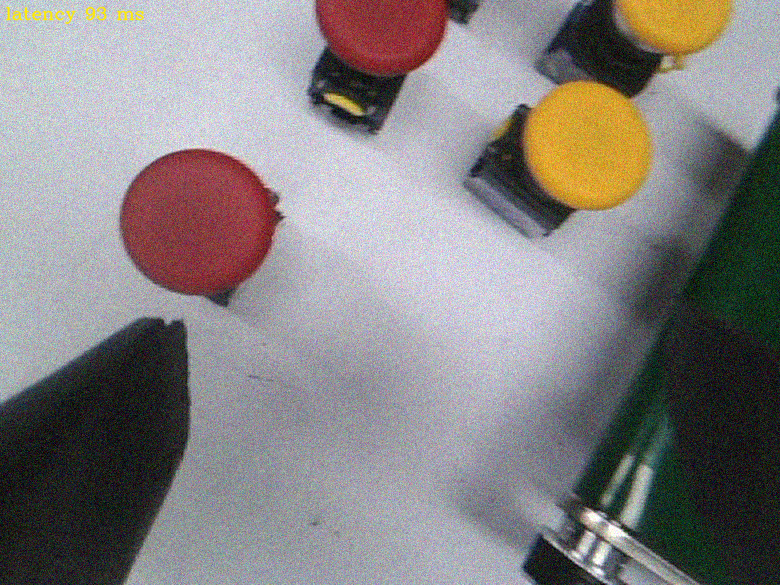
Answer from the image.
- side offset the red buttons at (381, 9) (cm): left by 1
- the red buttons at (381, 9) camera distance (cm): 21
